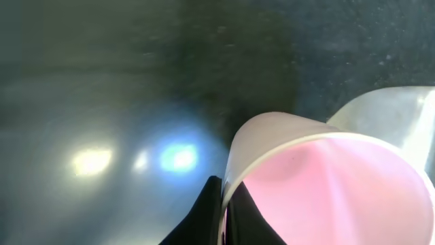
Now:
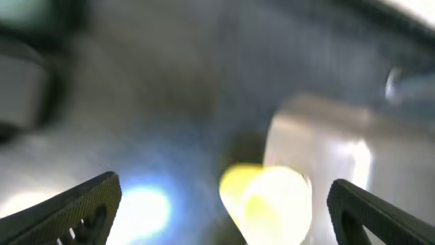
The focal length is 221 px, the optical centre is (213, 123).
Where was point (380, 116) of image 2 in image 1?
out of view
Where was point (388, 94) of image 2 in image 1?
out of view
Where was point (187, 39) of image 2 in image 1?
[133, 54]
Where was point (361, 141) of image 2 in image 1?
out of view
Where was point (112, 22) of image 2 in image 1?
out of view
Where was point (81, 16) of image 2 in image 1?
out of view
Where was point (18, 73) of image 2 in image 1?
out of view
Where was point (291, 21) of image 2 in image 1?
out of view
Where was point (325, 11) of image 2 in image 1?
out of view
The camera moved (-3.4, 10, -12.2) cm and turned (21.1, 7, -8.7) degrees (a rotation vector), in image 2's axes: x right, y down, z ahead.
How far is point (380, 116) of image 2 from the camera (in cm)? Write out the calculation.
In image 1: out of view, so can't triangulate
Depth by eye ≈ 37.8 cm
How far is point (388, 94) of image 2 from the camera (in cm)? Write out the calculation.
In image 1: out of view, so can't triangulate
Depth by eye ≈ 38.7 cm
